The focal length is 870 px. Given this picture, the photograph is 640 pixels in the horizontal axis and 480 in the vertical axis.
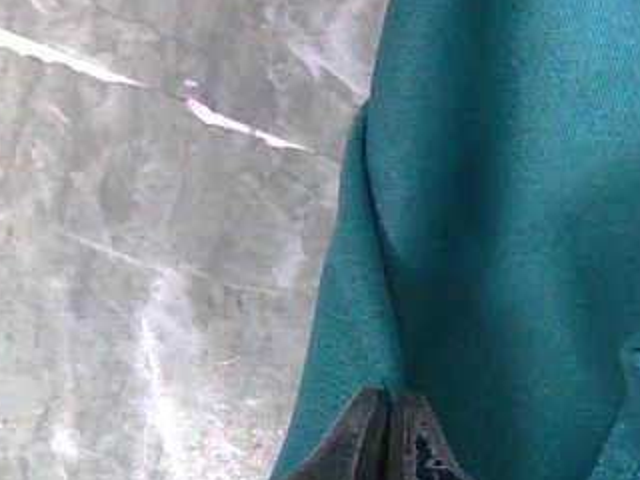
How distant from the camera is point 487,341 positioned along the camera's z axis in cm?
16.1

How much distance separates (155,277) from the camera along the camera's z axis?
194 millimetres

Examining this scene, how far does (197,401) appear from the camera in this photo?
192 millimetres

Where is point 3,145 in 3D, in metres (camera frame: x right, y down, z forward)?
(-0.070, -0.021, 0.205)

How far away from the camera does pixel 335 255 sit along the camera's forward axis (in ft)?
0.55

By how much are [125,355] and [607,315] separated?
106 mm

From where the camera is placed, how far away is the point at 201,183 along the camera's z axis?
189mm

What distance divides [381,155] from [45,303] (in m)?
0.09

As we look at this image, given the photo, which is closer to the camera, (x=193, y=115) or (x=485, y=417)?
(x=485, y=417)

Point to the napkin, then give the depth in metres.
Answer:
(545,161), 0.157 metres

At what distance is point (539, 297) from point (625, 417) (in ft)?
0.09

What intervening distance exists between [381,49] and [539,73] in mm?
31

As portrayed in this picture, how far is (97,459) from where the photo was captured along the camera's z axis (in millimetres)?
201

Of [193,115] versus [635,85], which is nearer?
[635,85]

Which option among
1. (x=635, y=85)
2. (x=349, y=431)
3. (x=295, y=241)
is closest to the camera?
(x=349, y=431)

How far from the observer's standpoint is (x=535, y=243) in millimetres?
158

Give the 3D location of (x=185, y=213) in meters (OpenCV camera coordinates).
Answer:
(-0.028, -0.005, 0.191)

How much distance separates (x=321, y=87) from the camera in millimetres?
180
